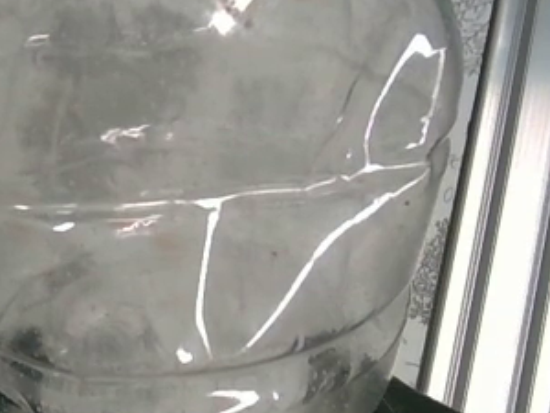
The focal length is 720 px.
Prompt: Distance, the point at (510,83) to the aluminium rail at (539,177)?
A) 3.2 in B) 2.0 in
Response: B)

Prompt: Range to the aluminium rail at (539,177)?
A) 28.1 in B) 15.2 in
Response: B)

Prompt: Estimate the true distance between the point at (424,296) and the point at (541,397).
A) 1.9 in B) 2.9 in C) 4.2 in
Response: B)

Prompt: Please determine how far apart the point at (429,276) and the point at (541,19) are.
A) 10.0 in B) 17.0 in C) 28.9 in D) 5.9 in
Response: D)

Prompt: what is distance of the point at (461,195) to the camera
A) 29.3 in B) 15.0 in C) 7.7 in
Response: B)

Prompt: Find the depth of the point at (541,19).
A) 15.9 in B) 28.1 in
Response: A)

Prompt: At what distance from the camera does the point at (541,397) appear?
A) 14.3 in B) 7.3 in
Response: A)

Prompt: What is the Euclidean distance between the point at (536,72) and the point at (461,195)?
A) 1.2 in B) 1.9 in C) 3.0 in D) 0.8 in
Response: C)

